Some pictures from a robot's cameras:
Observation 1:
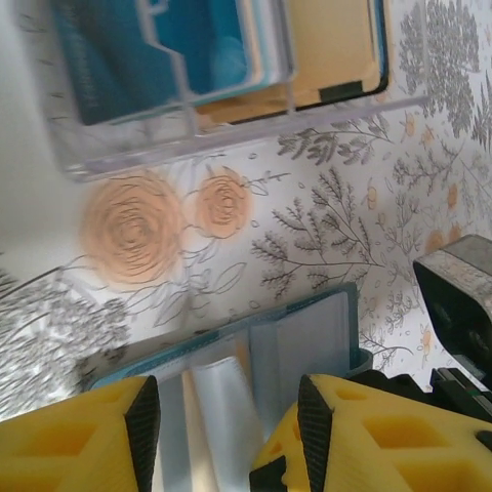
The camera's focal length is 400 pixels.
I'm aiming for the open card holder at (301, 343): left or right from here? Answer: right
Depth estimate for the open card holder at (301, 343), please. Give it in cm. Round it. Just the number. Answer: 19
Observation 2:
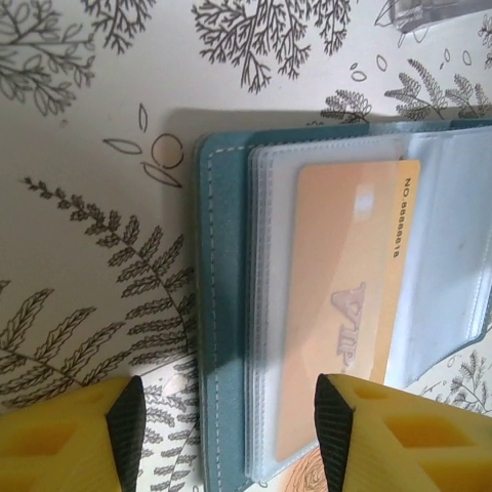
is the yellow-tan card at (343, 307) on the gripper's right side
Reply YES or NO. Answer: YES
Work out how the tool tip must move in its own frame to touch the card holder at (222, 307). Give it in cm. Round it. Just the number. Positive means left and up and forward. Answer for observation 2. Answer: [+0, +2, +1]
